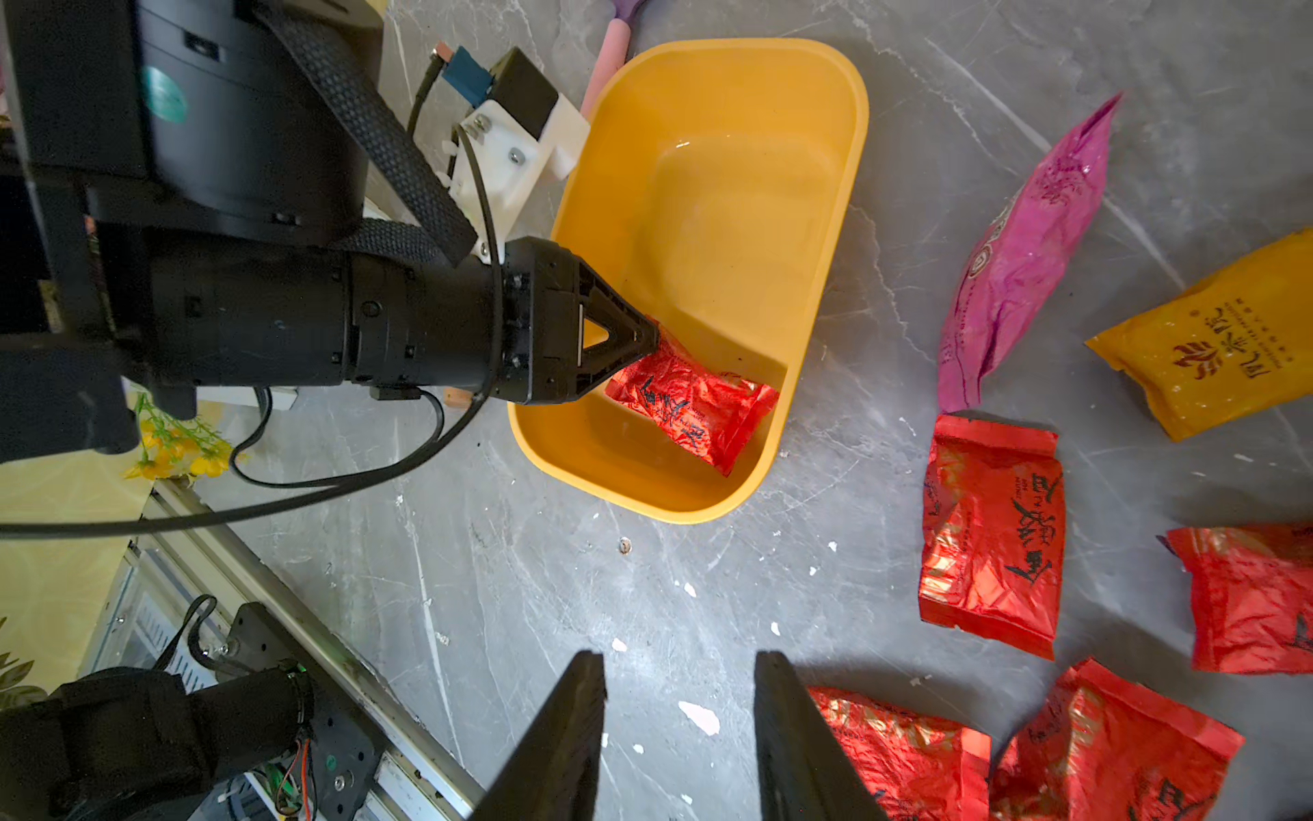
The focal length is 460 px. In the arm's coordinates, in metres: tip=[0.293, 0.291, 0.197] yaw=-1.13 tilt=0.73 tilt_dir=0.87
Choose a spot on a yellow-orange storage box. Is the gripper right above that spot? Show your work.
Yellow-orange storage box: pixel (838, 213)
Spot straight below the gripper: (784, 569)
Error right in the image ≈ 0.041 m
Error up in the image ≈ 0.161 m
Image right, in the arm's axes = (cos(yaw), sin(yaw)) = (cos(-1.13), sin(-1.13)) = (0.427, -0.904)
Image up, in the arm's axes = (-sin(yaw), cos(yaw)) = (0.904, 0.427)
Move = error right * image right + error up * image up = 0.041 * (0.427, -0.904) + 0.161 * (0.904, 0.427) = (0.163, 0.032) m
Goal = tip + move = (0.293, 0.291) + (0.163, 0.032) = (0.456, 0.323) m
Distance to move = sqrt(0.163^2 + 0.032^2) = 0.166 m
Lined up (within 0.02 m)? 0.166 >= 0.02, so no
